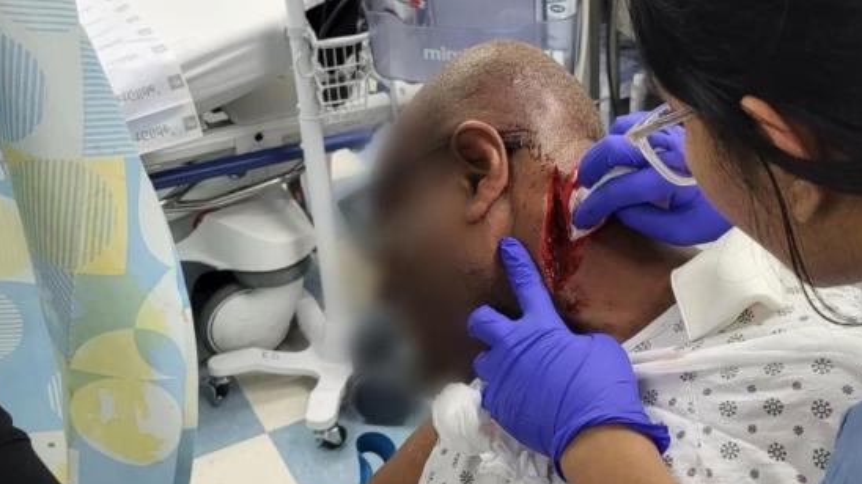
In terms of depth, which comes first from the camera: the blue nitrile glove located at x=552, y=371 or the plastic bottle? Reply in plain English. Comparing how far the blue nitrile glove located at x=552, y=371 and the plastic bottle are from the camera, the nearer is the blue nitrile glove.
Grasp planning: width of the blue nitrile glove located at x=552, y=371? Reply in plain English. The physical width of the blue nitrile glove located at x=552, y=371 comes out to 11 centimeters.
